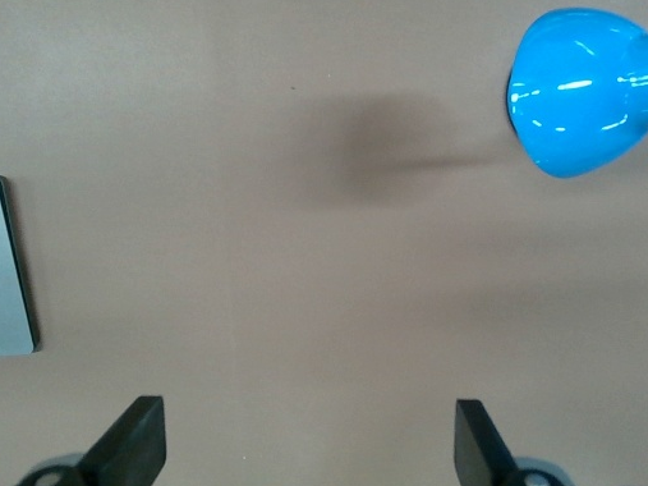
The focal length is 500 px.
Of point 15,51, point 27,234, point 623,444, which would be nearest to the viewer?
point 15,51

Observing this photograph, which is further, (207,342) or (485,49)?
(207,342)

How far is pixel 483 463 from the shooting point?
0.116 m

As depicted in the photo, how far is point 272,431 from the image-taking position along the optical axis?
641 mm

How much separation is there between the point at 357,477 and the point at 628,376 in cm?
38.0

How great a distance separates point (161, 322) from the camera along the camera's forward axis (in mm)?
605

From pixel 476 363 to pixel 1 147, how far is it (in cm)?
60.9

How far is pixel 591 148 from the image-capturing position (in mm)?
319

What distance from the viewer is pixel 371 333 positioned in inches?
24.06

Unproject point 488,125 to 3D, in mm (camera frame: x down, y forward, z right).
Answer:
(-134, 554, 189)

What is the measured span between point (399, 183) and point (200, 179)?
227 millimetres

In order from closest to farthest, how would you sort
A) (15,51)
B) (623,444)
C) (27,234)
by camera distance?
(15,51)
(27,234)
(623,444)

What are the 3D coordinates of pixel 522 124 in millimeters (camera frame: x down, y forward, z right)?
(-80, 326, 134)

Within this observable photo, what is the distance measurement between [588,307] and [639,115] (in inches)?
14.68

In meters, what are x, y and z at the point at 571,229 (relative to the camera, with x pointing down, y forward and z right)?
(-0.016, 0.583, 0.300)

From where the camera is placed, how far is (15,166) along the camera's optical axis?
559 millimetres

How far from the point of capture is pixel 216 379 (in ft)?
2.044

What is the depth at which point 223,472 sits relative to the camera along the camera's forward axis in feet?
2.146

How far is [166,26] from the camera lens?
1.726ft

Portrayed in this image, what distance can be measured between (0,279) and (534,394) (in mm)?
666

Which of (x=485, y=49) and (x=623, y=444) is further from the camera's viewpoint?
(x=623, y=444)

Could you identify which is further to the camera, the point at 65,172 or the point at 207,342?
the point at 207,342

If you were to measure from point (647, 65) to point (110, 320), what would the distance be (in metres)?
0.586
